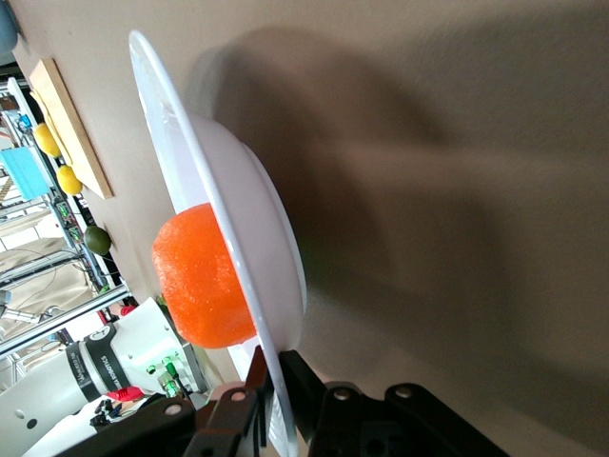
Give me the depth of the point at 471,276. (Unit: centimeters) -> 12.8 cm.
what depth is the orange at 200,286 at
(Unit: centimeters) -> 16.4 cm.
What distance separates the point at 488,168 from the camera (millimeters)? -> 108 mm.
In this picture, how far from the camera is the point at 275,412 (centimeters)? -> 13.7 cm.
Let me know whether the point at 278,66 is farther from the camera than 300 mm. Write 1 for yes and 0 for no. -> 0
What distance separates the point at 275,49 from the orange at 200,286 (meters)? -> 0.109 m.
